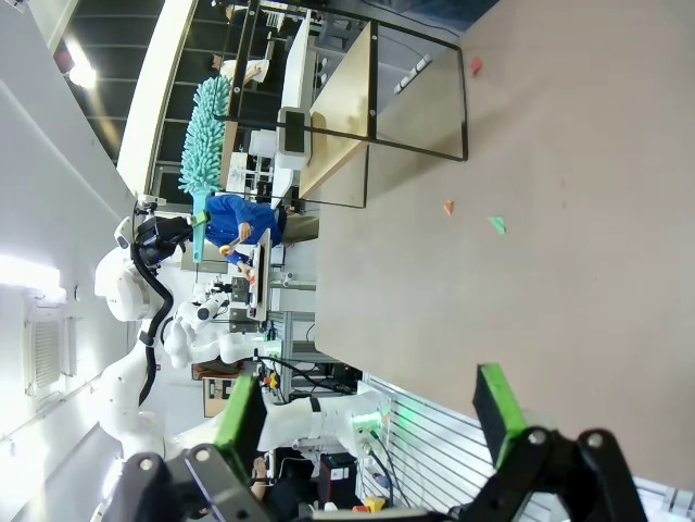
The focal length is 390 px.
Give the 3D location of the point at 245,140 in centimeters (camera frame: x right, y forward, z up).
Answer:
(-128.9, 460.1, 161.5)

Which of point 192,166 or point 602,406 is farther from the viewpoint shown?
point 192,166

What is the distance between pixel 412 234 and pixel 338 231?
1.426 ft

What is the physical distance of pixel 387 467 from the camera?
97.2cm

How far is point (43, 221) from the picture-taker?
226.8 centimetres

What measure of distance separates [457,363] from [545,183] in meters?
0.280

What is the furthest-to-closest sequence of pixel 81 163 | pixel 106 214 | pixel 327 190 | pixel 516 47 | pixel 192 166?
pixel 106 214
pixel 81 163
pixel 327 190
pixel 192 166
pixel 516 47

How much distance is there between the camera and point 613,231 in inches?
12.02

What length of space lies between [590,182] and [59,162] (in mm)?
3308

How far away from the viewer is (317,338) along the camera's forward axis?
4.013 ft

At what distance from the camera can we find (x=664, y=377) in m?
0.240

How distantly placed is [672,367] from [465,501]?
0.589 meters

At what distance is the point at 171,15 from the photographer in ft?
15.383

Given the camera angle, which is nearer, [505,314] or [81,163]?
[505,314]

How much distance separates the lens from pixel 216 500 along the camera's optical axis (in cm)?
7.9

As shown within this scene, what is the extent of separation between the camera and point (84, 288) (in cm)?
322.2

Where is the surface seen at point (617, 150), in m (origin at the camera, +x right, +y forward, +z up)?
(0.255, 0.296, 0.113)

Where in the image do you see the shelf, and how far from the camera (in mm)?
(345, 98), 576 mm
